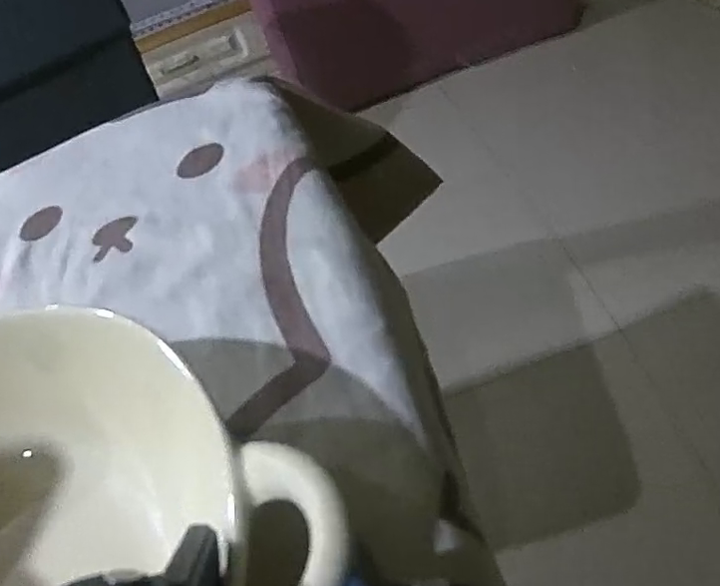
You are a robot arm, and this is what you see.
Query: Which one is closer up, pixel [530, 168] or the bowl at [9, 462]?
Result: the bowl at [9, 462]
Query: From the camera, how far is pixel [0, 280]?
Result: 32.1 cm
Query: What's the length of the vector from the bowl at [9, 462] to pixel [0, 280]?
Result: 15.0 cm
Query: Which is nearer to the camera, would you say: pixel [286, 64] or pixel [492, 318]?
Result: pixel [492, 318]
